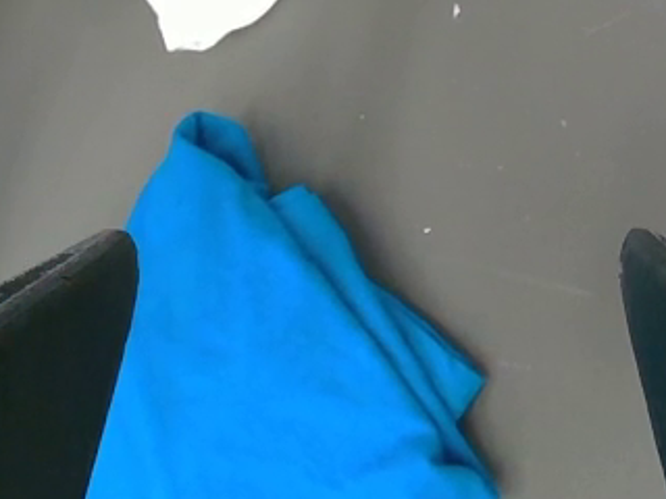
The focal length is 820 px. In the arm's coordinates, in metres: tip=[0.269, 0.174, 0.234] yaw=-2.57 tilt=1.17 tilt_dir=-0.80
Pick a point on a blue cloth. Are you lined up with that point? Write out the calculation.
Blue cloth: pixel (284, 452)
Going straight down, the gripper lands at: (597, 304)
Gap right in the image ~ -0.129 m
Gap up in the image ~ -0.062 m
Image right, in the arm's axes = (cos(yaw), sin(yaw)) = (cos(-2.57), sin(-2.57)) = (-0.841, -0.541)
Image up, in the arm's axes = (-sin(yaw), cos(yaw)) = (0.541, -0.841)
Move = gap right * image right + gap up * image up = -0.129 * (-0.841, -0.541) + (-0.062) * (0.541, -0.841) = (0.075, 0.122) m
Target = tip + move = (0.269, 0.174) + (0.075, 0.122) = (0.344, 0.296) m
Distance to move = sqrt(0.075**2 + 0.122**2) = 0.143 m
Lined up (within 0.02 m)? 0.143 >= 0.02, so no
